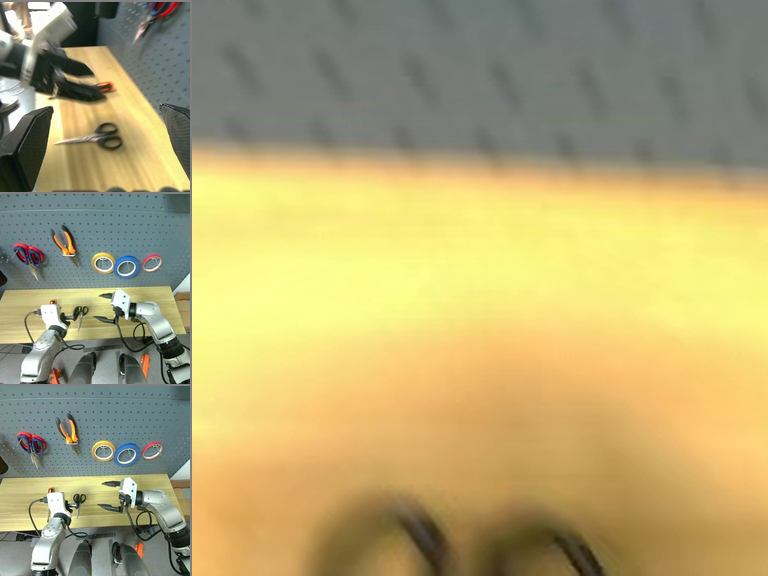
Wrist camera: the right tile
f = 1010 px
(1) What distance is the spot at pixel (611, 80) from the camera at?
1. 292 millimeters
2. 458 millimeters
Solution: 1.
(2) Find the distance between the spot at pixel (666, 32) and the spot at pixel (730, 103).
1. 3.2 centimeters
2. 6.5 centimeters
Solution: 1.
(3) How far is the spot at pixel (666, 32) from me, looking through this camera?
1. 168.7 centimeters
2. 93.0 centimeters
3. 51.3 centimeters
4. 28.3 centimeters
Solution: 4.
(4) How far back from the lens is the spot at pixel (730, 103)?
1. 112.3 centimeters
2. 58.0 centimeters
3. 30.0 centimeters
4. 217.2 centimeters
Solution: 3.
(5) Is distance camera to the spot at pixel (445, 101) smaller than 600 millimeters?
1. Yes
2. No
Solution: 1.
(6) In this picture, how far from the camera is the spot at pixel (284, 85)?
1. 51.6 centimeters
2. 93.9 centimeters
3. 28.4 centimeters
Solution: 3.
